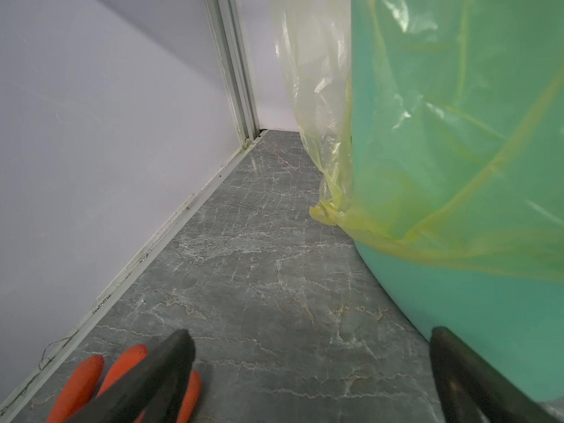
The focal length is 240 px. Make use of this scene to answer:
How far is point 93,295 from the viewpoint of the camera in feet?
0.90

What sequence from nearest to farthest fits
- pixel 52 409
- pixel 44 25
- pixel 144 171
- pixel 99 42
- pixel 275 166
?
pixel 52 409 < pixel 44 25 < pixel 99 42 < pixel 144 171 < pixel 275 166

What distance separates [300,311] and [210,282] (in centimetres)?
9.4

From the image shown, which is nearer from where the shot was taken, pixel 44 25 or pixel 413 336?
pixel 413 336

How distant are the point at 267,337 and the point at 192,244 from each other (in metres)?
0.14

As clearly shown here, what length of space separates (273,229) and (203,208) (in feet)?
0.35

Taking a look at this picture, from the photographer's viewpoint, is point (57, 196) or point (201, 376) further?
point (57, 196)

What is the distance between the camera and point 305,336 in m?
0.19

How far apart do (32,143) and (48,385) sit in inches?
7.17

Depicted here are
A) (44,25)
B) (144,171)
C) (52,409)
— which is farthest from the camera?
(144,171)

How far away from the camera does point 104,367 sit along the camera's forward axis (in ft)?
0.65

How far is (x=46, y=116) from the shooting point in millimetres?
233

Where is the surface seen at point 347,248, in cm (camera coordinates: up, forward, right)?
(-3.5, 24.1, 6.9)

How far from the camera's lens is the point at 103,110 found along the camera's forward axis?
0.886 ft

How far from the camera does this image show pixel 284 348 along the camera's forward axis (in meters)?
0.19

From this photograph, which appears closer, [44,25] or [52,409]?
[52,409]

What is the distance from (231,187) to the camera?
0.35 m

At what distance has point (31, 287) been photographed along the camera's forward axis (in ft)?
0.76

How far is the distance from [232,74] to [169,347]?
426 millimetres

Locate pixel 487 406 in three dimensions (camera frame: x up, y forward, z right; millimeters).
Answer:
(-50, 60, 56)

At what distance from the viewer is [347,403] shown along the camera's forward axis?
156 millimetres

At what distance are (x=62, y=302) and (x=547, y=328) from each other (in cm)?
35.5

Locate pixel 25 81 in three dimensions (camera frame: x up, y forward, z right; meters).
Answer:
(0.101, 0.219, -0.211)
